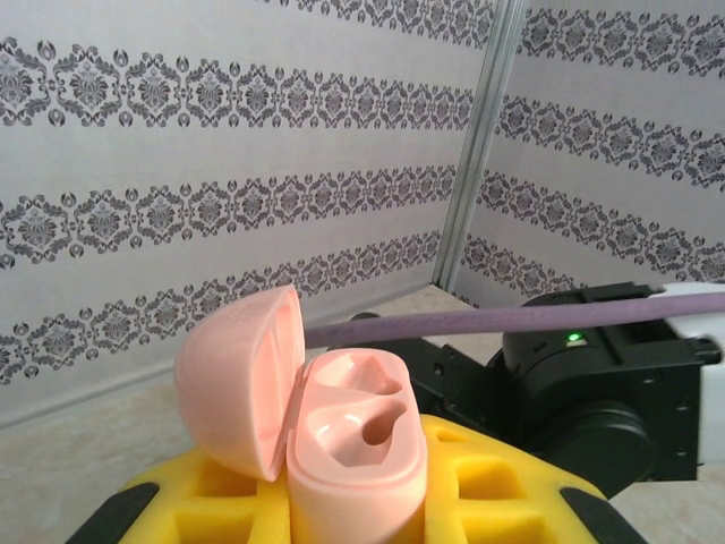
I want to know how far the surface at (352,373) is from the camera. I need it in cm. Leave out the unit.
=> 9.4
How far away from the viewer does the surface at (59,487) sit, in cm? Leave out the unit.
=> 41.4
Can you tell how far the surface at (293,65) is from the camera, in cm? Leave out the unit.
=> 54.4
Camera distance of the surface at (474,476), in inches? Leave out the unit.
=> 2.8
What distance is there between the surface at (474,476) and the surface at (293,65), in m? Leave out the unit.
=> 0.564
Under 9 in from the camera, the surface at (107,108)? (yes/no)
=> no
